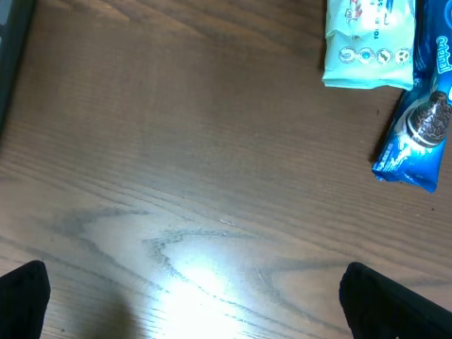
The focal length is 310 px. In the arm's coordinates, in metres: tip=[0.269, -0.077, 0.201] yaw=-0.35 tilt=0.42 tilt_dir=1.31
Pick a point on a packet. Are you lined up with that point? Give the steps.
Packet: at (370, 36)
Spot straight below the gripper: (198, 196)
Error right in the picture ~ 0.145 m
Error up in the picture ~ 0.142 m
Picture right, in the arm's axes = (cos(yaw), sin(yaw)) = (cos(-0.35), sin(-0.35)) = (0.939, -0.343)
Picture up, in the arm's axes = (-sin(yaw), cos(yaw)) = (0.343, 0.939)
Move = error right * picture right + error up * picture up = 0.145 * (0.939, -0.343) + 0.142 * (0.343, 0.939) = (0.185, 0.084) m
Goal = tip + move = (0.269, -0.077) + (0.185, 0.084) = (0.454, 0.007) m
Distance to move = sqrt(0.185**2 + 0.084**2) = 0.203 m
Lined up (within 0.02 m)? 0.203 >= 0.02, so no
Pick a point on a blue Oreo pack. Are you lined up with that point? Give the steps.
Blue Oreo pack: at (451, 20)
Spot straight below the gripper: (198, 196)
Error right in the picture ~ 0.202 m
Error up in the picture ~ 0.150 m
Picture right, in the arm's axes = (cos(yaw), sin(yaw)) = (cos(-0.35), sin(-0.35)) = (0.939, -0.343)
Picture up, in the arm's axes = (-sin(yaw), cos(yaw)) = (0.343, 0.939)
Move = error right * picture right + error up * picture up = 0.202 * (0.939, -0.343) + 0.150 * (0.343, 0.939) = (0.241, 0.072) m
Goal = tip + move = (0.269, -0.077) + (0.241, 0.072) = (0.510, -0.005) m
Distance to move = sqrt(0.241**2 + 0.072**2) = 0.252 m
Lined up (within 0.02 m)? 0.252 >= 0.02, so no
